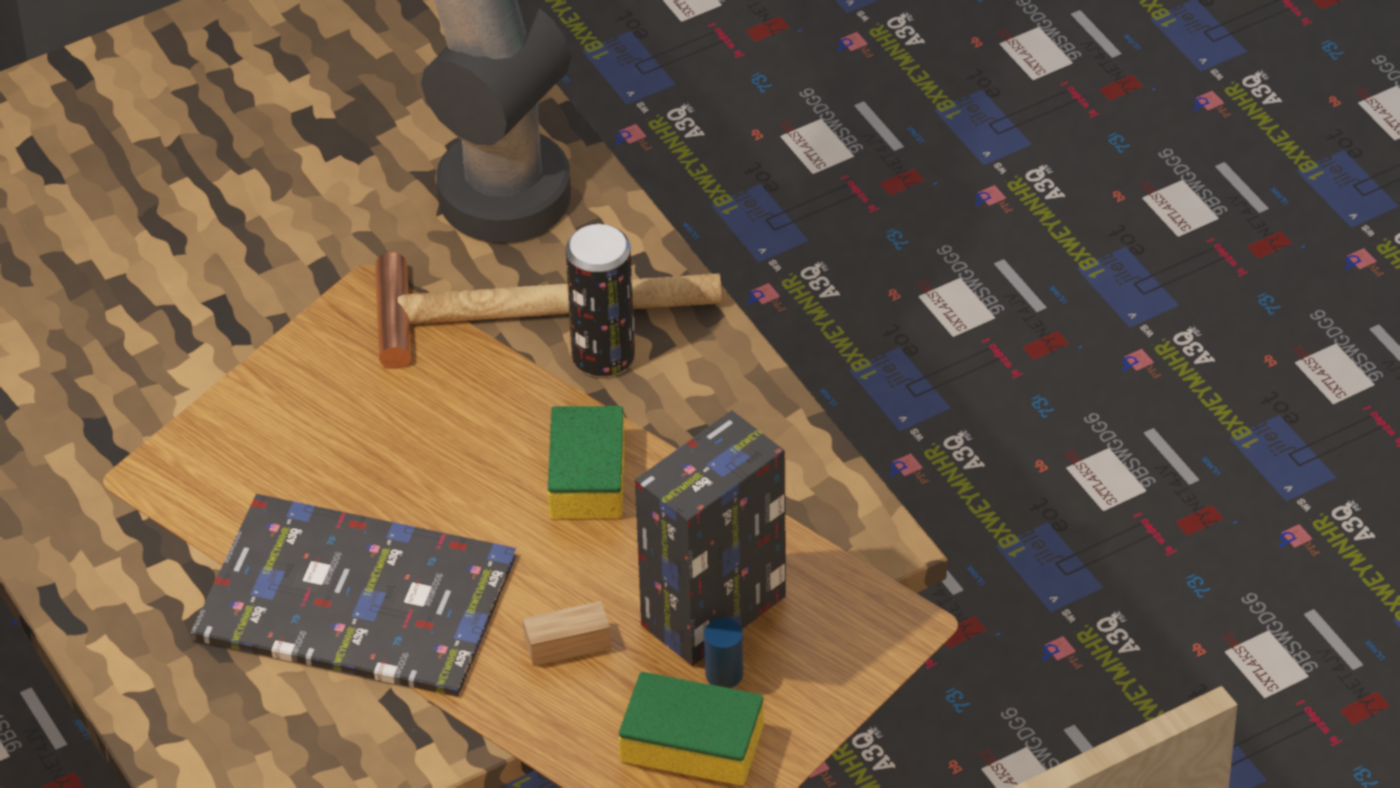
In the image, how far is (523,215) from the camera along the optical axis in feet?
13.065

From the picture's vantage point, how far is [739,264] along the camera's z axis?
4822 mm

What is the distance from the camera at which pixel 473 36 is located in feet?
12.691

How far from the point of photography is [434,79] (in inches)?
153.78

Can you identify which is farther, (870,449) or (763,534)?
(870,449)

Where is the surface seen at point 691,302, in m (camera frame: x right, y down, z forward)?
(-0.007, -0.077, 3.936)

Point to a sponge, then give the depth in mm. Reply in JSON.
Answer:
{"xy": [691, 728], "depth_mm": 3595}

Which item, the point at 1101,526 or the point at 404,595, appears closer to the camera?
the point at 404,595

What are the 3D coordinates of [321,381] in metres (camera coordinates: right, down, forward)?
(-0.314, -0.010, 3.897)

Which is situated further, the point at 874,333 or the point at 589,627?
the point at 874,333

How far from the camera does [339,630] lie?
3.702m

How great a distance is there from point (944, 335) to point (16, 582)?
1.287 m

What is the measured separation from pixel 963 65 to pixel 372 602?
1496 mm

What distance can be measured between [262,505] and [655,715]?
402mm

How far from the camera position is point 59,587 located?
147.72 inches

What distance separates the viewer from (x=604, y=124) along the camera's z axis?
4.966 metres

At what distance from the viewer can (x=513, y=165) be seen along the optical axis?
3.969m

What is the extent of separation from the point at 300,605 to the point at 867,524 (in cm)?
45.9
